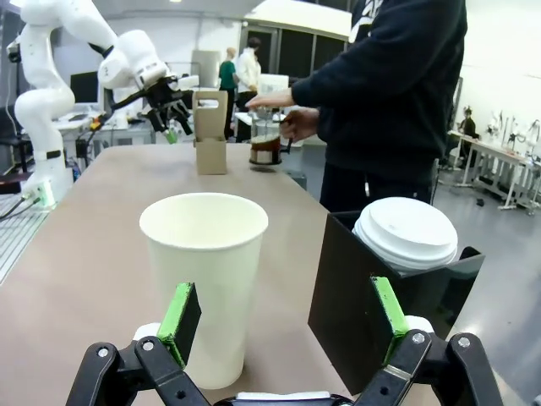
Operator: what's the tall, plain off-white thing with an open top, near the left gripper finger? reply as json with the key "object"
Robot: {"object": "paper cup"}
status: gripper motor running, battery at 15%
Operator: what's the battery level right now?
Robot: 15%
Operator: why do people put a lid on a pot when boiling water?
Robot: the lid keeps the heat in, so the water boils faster.
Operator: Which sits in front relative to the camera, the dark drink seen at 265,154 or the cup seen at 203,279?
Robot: The cup.
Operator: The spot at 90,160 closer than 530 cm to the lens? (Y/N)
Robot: Y.
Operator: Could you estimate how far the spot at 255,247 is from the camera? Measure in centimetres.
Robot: 19.8 cm.
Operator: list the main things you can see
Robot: paper cup, white lids, black holder, coffee pot, cardboard box, robot arm, people, table
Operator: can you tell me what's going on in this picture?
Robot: a gripper is reaching over a table with a paper cup and a black holder of white lids, while a person in dark clothes handles a coffee pot and a white robot arm stands to the left.
